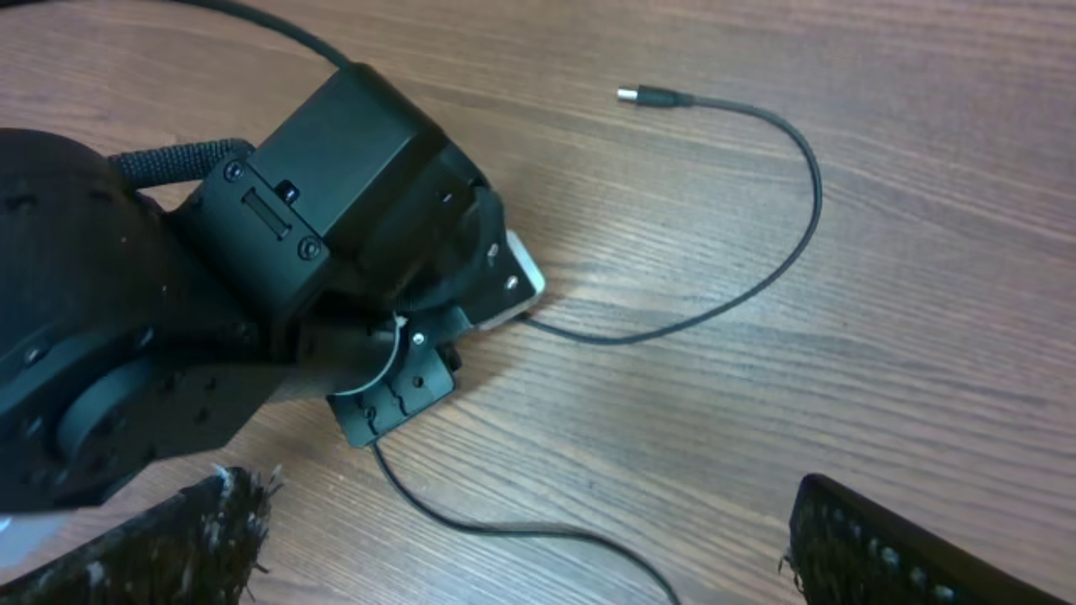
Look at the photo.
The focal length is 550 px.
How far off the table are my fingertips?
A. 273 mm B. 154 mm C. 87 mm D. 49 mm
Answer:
A. 273 mm
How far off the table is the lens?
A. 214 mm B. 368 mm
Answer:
B. 368 mm
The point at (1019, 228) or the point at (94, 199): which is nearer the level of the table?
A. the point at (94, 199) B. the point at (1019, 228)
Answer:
B. the point at (1019, 228)
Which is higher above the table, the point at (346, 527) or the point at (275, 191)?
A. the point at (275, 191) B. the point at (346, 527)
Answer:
A. the point at (275, 191)
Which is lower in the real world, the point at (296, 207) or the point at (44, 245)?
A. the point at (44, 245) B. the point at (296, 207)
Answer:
B. the point at (296, 207)
